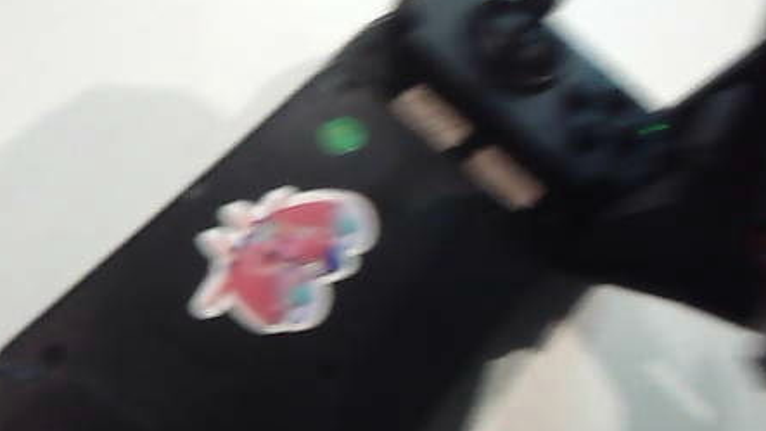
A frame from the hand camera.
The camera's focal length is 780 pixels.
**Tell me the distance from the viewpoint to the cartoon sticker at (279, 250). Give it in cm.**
About 19.0 centimeters.

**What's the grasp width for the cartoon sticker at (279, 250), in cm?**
About 3.8 centimeters.

